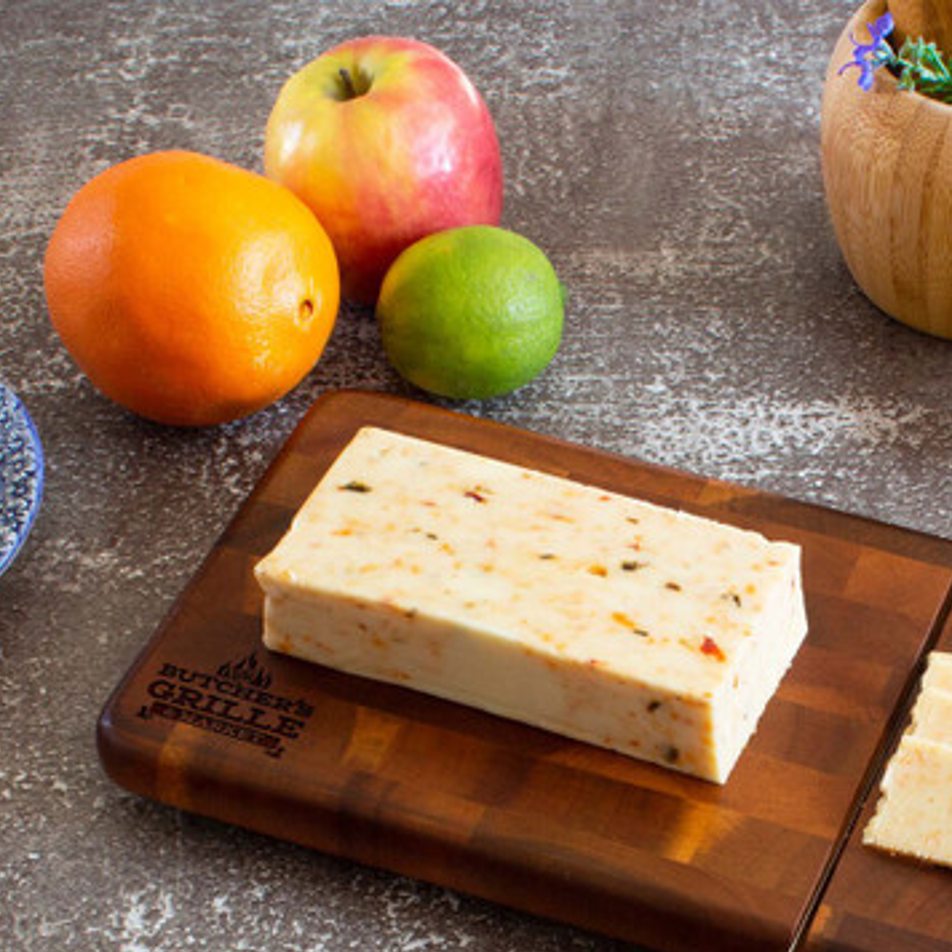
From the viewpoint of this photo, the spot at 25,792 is 76 cm away.
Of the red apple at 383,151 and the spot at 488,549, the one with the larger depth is the red apple at 383,151.
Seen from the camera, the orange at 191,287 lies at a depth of 78 cm.
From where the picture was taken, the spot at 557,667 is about 71 cm away.
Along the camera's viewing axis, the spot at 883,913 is 69 cm out.
